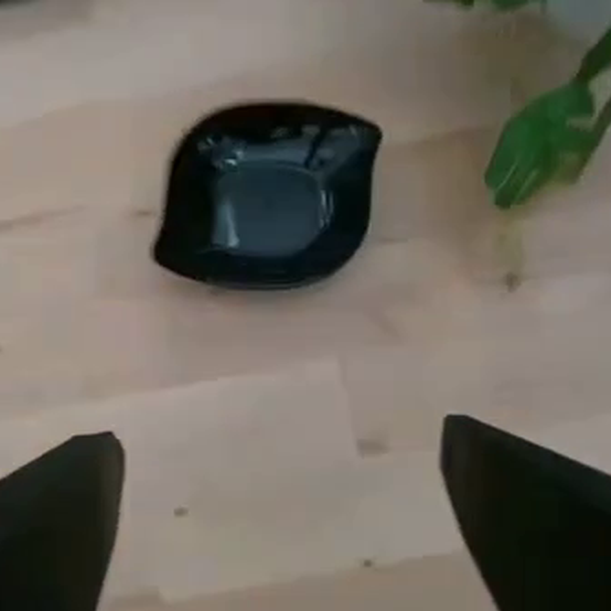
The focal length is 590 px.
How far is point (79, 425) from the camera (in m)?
0.28
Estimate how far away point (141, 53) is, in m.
0.29
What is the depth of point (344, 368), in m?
0.27
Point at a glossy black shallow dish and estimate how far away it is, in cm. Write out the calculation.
Position in the image: (267, 203)
Edges: (169, 181), (368, 211)
Size in the image = √((368 − 169)² + (211 − 181)²) = 201 px
Physical size ≈ 9.0 cm
Distance = focal length × physical size / size in the image = 590 × 9.0 / 201 = 26.4 cm
